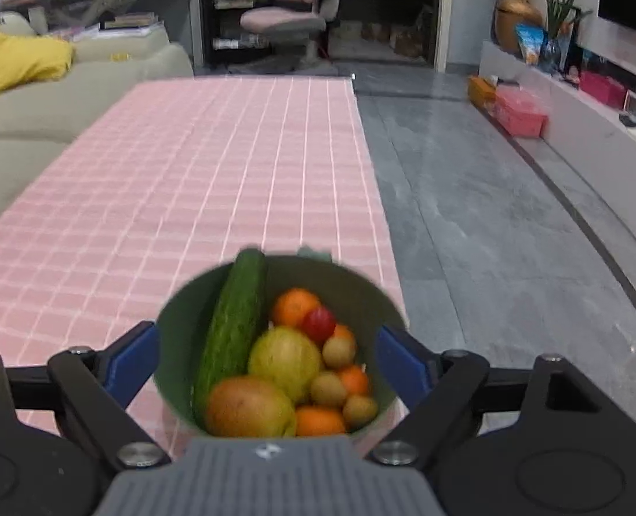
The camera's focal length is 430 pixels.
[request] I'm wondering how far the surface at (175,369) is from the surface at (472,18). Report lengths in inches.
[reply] About 121.9 inches.
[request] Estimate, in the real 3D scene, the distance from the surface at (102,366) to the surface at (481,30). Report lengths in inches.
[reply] About 127.6 inches.
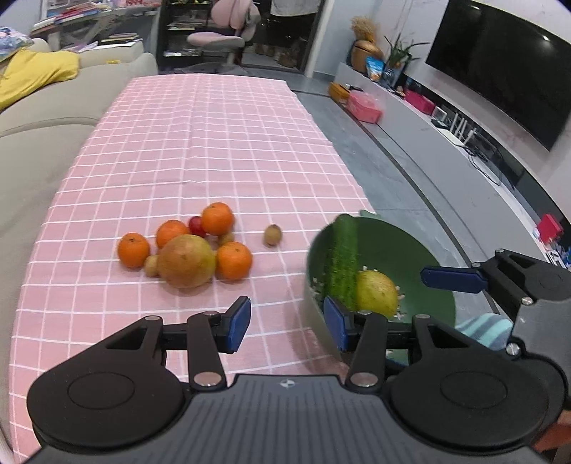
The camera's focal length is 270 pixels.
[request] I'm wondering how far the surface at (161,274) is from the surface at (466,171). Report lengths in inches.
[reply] About 63.4 inches.
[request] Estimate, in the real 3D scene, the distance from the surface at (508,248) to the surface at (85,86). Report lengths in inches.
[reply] About 80.5 inches.
